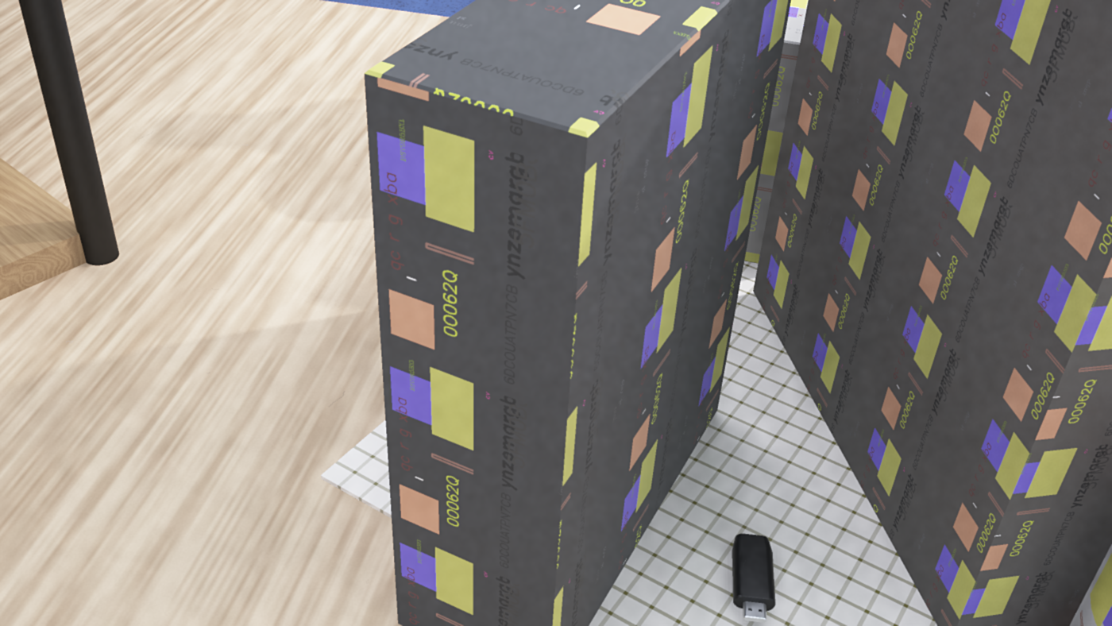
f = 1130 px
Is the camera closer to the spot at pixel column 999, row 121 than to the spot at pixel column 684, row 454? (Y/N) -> Y
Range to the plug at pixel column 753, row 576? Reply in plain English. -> In camera coordinates, the plug at pixel column 753, row 576 has a depth of 16.3 inches.
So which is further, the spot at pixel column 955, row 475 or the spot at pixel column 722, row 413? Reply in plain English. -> Of the spot at pixel column 955, row 475 and the spot at pixel column 722, row 413, the one sitting further away is the spot at pixel column 722, row 413.
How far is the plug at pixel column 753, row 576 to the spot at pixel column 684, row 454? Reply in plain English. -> Measured in 3D, the distance from the plug at pixel column 753, row 576 to the spot at pixel column 684, row 454 is 2.5 inches.
